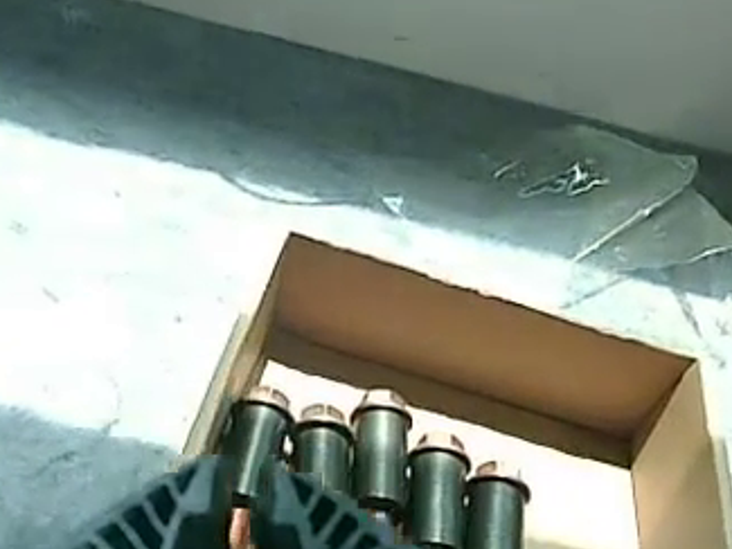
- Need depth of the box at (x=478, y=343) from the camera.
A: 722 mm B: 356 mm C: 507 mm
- B
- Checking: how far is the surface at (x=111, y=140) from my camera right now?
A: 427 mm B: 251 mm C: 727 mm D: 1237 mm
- A
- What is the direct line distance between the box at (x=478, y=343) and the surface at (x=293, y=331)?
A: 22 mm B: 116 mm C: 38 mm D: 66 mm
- D
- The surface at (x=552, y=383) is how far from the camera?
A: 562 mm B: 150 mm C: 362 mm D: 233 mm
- C
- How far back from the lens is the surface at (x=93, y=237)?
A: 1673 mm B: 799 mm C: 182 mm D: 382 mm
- D
